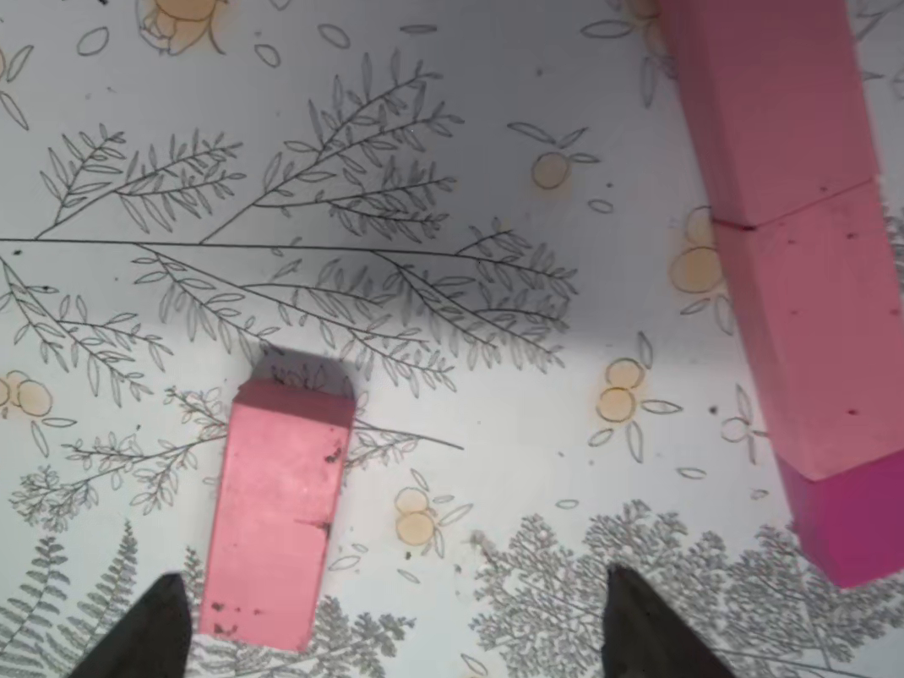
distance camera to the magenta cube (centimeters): 13.5
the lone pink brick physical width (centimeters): 2.8
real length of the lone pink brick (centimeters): 6.3
